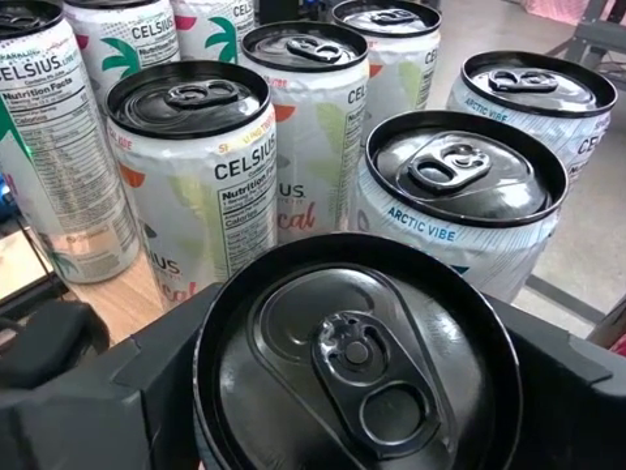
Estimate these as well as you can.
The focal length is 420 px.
### How far is the surface at 359,92 from the surface at 167,137?
About 8.6 cm.

### how far between the surface at 530,34 and the surface at 368,184
About 410.3 cm.

### Which is the closer of the two, the surface at 530,34 or the surface at 359,92?
The surface at 359,92.

### checking depth order, the surface at 368,184 or the surface at 321,223 nearer the camera?
The surface at 368,184.

### The surface at 59,188 — depth?
About 22.3 cm.

### Checking: how far is the surface at 38,222 from my camera right now?
About 23.6 cm.

### Give me the range from the camera to the surface at 167,137.
About 12.5 cm.

